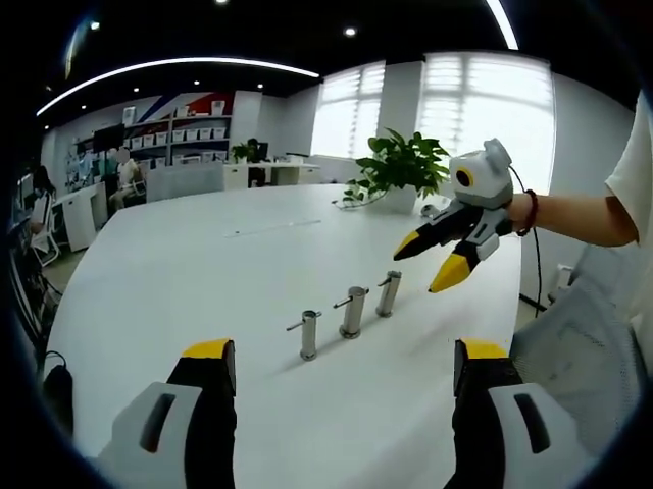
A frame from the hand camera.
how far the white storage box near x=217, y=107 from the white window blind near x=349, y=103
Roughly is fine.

~128 inches

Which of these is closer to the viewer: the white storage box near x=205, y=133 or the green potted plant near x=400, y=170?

The green potted plant

